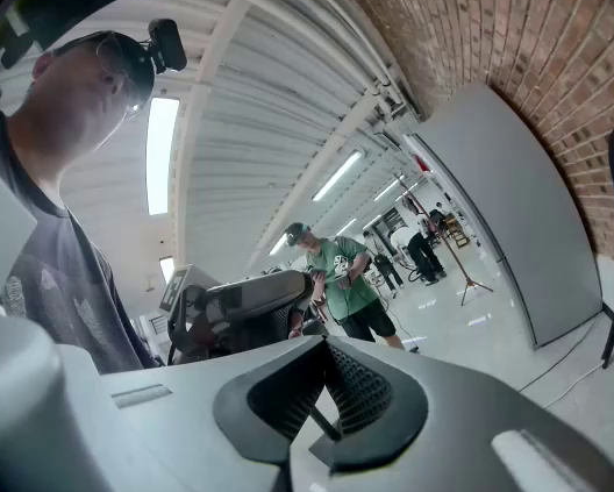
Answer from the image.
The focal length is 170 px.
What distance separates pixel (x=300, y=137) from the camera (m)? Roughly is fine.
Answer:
about 2.24m
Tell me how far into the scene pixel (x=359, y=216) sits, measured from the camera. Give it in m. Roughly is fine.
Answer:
about 4.17m
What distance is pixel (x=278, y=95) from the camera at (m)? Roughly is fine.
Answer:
about 1.55m
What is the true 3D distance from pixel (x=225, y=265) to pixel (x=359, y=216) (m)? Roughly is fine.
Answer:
about 3.46m
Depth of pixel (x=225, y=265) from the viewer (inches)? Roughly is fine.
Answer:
about 159in
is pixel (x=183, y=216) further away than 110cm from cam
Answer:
yes
